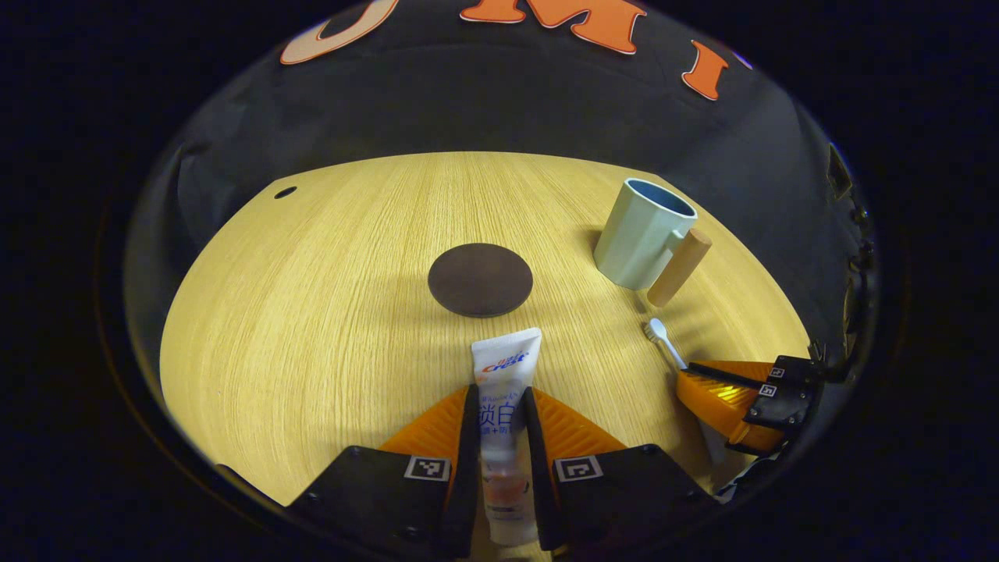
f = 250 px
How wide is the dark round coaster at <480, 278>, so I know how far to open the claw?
approx. 10.5 centimeters
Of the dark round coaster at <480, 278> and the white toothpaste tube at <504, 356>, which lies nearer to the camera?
the white toothpaste tube
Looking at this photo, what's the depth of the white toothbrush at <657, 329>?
approx. 20.8 centimeters
